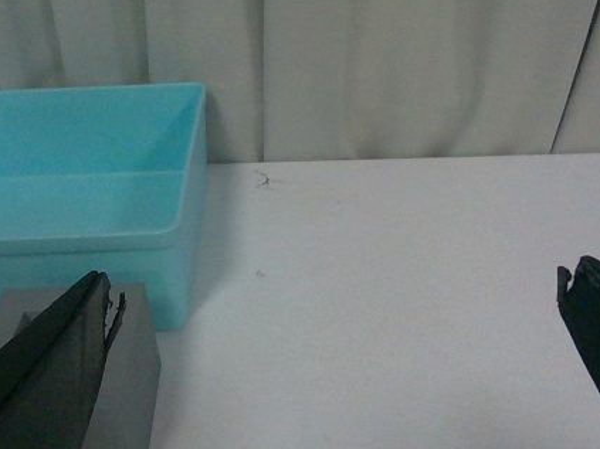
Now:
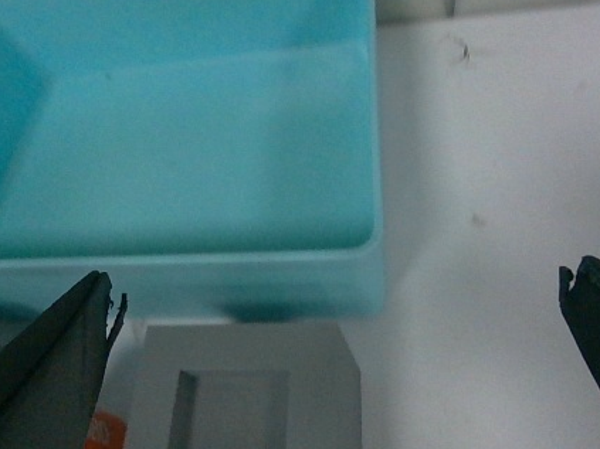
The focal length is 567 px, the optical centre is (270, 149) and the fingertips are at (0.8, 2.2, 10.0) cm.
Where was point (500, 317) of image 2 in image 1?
[267, 330]
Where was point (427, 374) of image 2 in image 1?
[210, 364]
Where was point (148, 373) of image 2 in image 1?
out of view
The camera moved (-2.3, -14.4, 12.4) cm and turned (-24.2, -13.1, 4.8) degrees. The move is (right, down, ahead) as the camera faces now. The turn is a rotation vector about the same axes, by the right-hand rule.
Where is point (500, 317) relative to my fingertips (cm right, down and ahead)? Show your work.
Same point in image 1: (267, 330)
Lens distortion: small
With the camera's turn undone = (267, 330) rotated by (24.2, 13.1, -4.8) degrees = (403, 79)
Disparity in y = 79 − 317 = -238 px
Pixels from centre = 79 − 149 = -70 px
Depth = (focal length × move down − pixels from centre × move ahead) ÷ disparity = (567 × (-14.4) − (-70) × 12.4) ÷ (-238) = (-8164.8 − (-868)) ÷ (-238) = -7296.8 ÷ (-238) = 30.7 cm
Right of the camera ≈ 12.5 cm
Down from the camera ≈ 9.2 cm
From the fingertips = (right, down, depth) − fingertips = (12.5, 9.2, 30.7) − (0.8, 2.2, 10.0) = (11.7, 7.0, 20.7) cm
Is that point where the fingertips would close? no
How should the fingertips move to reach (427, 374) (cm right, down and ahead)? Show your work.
Same point in image 1: (210, 364)
Lens distortion: small
With the camera's turn undone = (210, 364) rotated by (24.2, 13.1, -4.8) degrees = (349, 113)
Disparity in y = 113 − 374 = -261 px
Pixels from centre = 113 − 149 = -36 px
Depth = (focal length × move down − pixels from centre × move ahead) ÷ disparity = (567 × (-14.4) − (-36) × 12.4) ÷ (-261) = (-8164.8 − (-446.4)) ÷ (-261) = -7718.4 ÷ (-261) = 29.6 cm
Right of the camera ≈ 8.3 cm
Down from the camera ≈ 11.8 cm
From the fingertips = (right, down, depth) − fingertips = (8.3, 11.8, 29.6) − (0.8, 2.2, 10.0) = (7.5, 9.6, 19.6) cm
Is that point where the fingertips would close? no
